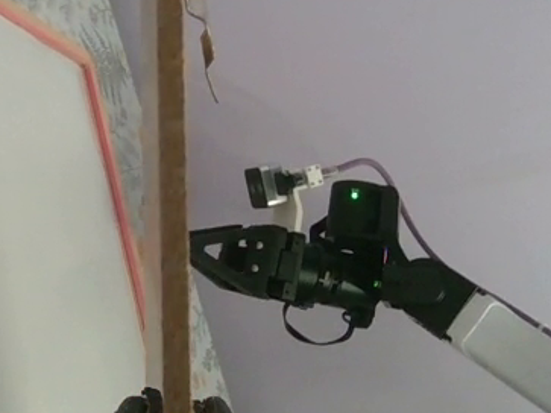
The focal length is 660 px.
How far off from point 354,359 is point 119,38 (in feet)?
1.699

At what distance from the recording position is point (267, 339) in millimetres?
898

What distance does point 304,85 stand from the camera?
33.93 inches

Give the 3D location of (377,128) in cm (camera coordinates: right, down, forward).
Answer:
(12.4, -9.8, 85.9)

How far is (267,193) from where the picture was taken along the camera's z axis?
2.080 ft

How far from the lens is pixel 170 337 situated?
0.085 metres

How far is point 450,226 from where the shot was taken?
2.833 ft

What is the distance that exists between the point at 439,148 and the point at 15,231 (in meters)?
0.562

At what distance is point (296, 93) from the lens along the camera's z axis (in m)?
0.863

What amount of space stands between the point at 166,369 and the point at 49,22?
24.10 inches

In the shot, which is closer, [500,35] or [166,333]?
[166,333]

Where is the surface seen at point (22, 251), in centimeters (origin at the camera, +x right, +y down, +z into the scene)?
(-18.5, 3.3, 46.0)

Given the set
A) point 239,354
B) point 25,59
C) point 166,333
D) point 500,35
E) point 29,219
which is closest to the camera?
point 166,333

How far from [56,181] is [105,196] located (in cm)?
9.8

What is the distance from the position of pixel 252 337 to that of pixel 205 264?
33.3 centimetres

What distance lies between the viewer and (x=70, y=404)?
471 mm

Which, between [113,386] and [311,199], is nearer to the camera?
[113,386]

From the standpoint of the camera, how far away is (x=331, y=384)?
0.898 m

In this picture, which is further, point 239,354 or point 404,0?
point 239,354

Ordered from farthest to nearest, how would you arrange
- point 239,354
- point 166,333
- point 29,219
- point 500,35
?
point 239,354
point 500,35
point 29,219
point 166,333

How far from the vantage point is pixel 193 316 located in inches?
32.05

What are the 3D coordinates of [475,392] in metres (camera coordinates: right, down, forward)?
(0.245, 0.232, 0.878)

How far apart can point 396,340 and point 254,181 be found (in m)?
0.356
